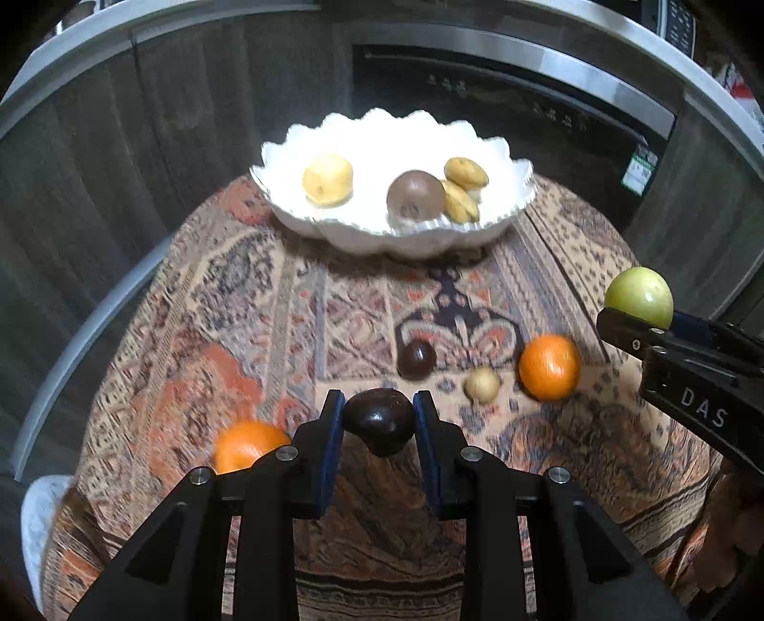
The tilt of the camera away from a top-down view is 38°.
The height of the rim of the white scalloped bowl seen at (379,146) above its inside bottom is 0.061 meters.
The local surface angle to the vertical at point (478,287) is 90°.
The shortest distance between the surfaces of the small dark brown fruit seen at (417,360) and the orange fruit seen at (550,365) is 0.057 meters.
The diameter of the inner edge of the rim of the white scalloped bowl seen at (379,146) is 0.270 meters.
